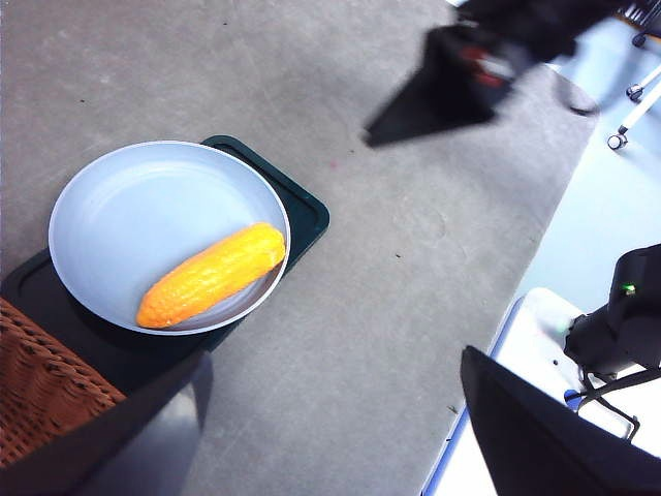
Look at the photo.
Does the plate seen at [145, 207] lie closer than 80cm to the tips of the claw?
Yep.
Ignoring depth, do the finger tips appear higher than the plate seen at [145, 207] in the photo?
Nope.
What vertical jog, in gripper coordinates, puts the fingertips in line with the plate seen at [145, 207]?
5.0cm down.
